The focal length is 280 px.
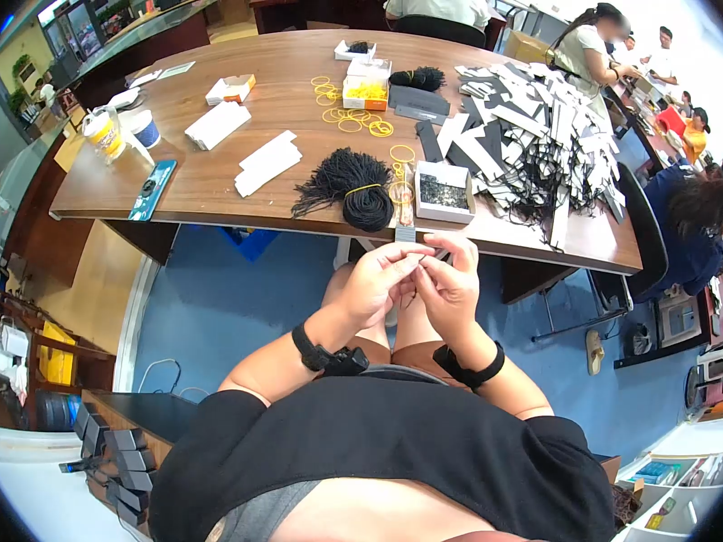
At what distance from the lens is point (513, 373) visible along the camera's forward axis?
33.6 centimetres

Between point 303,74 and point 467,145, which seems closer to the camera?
point 467,145

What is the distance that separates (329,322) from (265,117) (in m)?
0.498

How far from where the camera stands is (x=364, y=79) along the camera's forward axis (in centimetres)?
56.8

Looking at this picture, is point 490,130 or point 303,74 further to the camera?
point 303,74

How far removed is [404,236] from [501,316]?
99.4cm

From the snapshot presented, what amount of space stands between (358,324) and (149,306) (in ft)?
4.245

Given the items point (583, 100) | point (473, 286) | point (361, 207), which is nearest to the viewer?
point (473, 286)

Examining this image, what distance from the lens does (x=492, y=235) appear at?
1.469ft

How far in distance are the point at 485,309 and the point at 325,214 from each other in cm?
102.8

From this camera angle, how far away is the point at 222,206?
1.476 ft

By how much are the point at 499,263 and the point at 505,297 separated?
163mm

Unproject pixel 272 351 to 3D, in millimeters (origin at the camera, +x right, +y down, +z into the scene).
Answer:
(-113, 104, 334)

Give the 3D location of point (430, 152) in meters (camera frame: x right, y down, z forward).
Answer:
(0.135, -0.229, 0.495)

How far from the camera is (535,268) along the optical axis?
3.815ft

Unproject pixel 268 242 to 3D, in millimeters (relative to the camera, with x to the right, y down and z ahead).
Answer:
(-379, -115, 1092)

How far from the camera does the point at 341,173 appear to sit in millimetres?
442

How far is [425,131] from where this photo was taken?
20.45 inches

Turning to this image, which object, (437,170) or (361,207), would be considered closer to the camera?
(361,207)

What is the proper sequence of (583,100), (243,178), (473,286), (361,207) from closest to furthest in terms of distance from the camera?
(473,286)
(361,207)
(243,178)
(583,100)

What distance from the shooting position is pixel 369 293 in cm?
30.5

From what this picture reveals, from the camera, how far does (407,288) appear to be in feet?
1.189

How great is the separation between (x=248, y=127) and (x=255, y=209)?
0.802 feet
